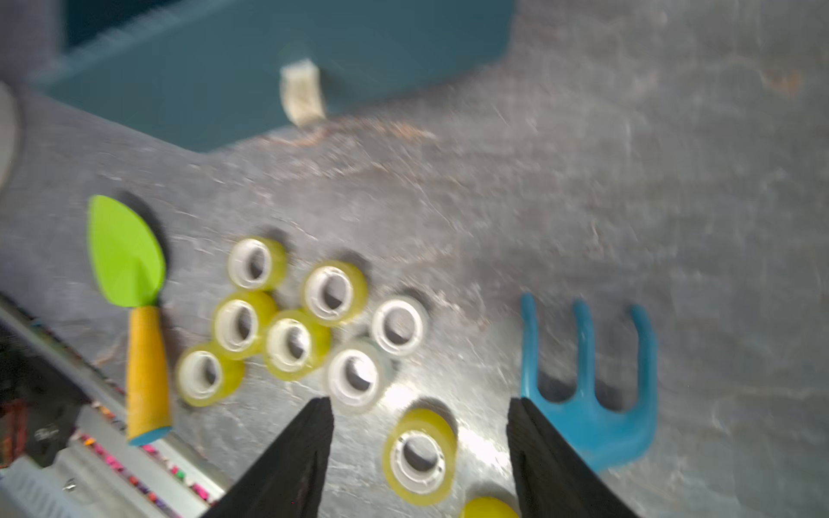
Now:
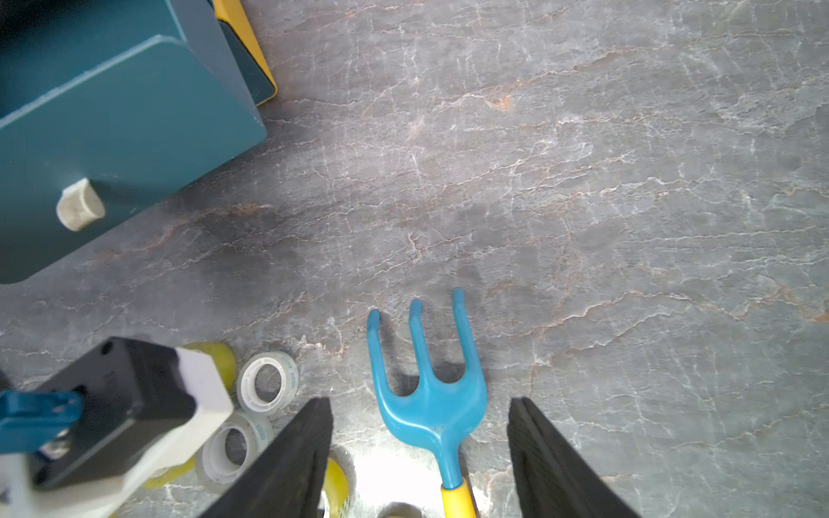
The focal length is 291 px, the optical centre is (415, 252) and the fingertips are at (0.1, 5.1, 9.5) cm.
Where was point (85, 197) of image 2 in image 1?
[313, 88]
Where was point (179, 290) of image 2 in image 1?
[321, 198]
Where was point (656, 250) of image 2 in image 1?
out of view
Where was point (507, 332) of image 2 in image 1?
[685, 377]
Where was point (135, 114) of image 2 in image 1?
out of view
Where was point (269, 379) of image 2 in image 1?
[399, 322]
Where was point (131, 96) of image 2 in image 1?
out of view
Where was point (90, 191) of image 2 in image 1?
[317, 81]
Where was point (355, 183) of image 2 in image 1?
[541, 137]
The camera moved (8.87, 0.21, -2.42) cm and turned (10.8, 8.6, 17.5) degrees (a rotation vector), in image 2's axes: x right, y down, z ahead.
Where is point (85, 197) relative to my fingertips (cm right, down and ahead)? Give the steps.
Same point in image 1: (313, 88)
Lens distortion: small
Without the rotation = (313, 88) rotated by (-10.8, -8.6, -17.5) degrees = (234, 188)
Disparity in x = 234 − 85 = 149 px
Pixels from centre = 234 − 415 = -181 px
Depth = (focal length × move right − pixels from centre × move ahead) ÷ disparity = (291 × 8.87 − (-181) × (-2.42)) ÷ 149 = (2581.17 − 438.02) ÷ 149 = 2143.15 ÷ 149 = 14.4 cm
Right of the camera ≈ -16.4 cm
Down from the camera ≈ -2.5 cm
Offset = (right, down, depth) − fingertips = (-16.4, -2.5, 14.4) − (0.1, 5.1, 9.5) = (-16.5, -7.6, 4.9) cm
If I closed now, would that point be between the fingertips? no
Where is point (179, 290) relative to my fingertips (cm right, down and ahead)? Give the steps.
Same point in image 1: (321, 198)
Lens distortion: small
Without the rotation = (321, 198) rotated by (-10.8, -8.6, -17.5) degrees = (267, 290)
Disparity in x = 267 − 179 = 88 px
Pixels from centre = 267 − 415 = -148 px
Depth = (focal length × move right − pixels from centre × move ahead) ÷ disparity = (291 × 8.87 − (-148) × (-2.42)) ÷ 88 = (2581.17 − 358.16) ÷ 88 = 2223.01 ÷ 88 = 25.3 cm
Right of the camera ≈ -20.7 cm
Down from the camera ≈ 3.1 cm
Offset = (right, down, depth) − fingertips = (-20.7, 3.1, 25.3) − (0.1, 5.1, 9.5) = (-20.8, -2.0, 15.8) cm
If I closed now, would that point be between the fingertips? no
